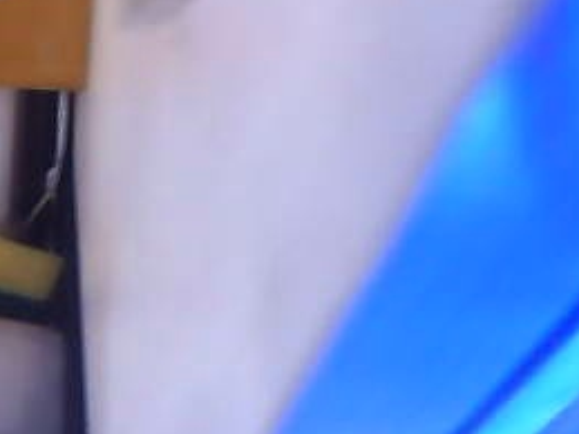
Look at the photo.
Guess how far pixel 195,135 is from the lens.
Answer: About 17.6 cm.
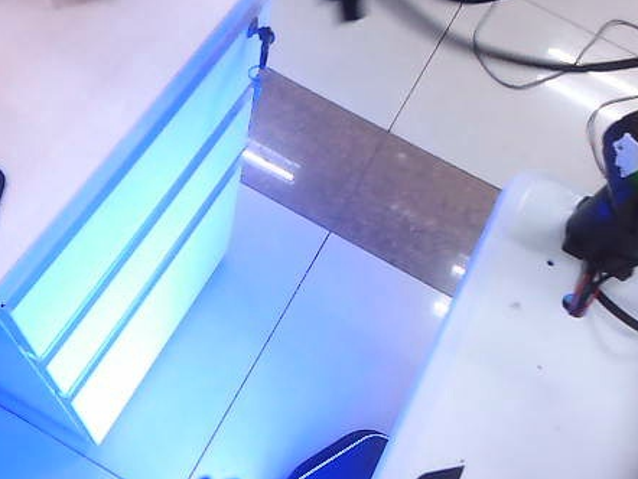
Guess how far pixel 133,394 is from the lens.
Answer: About 113.3 cm.
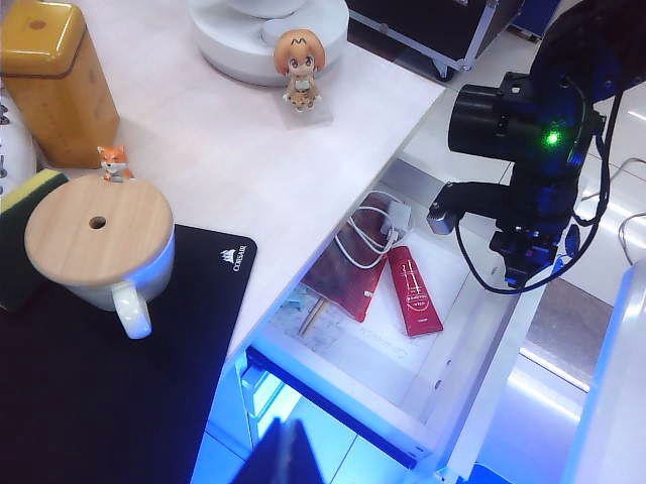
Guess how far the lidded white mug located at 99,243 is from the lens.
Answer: About 34.2 cm.
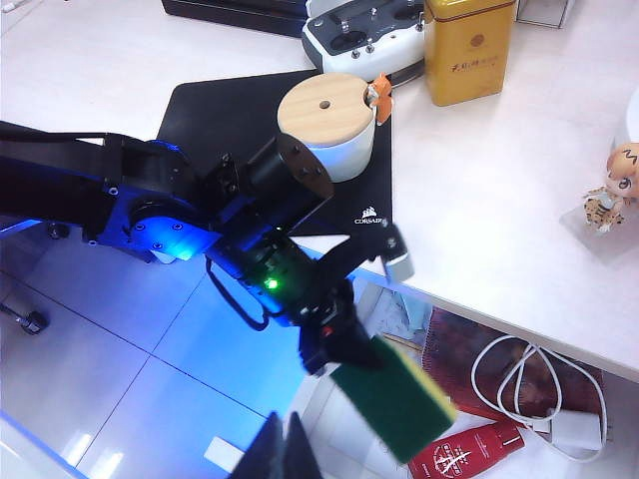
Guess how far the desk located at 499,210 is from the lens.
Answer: About 46.9 cm.
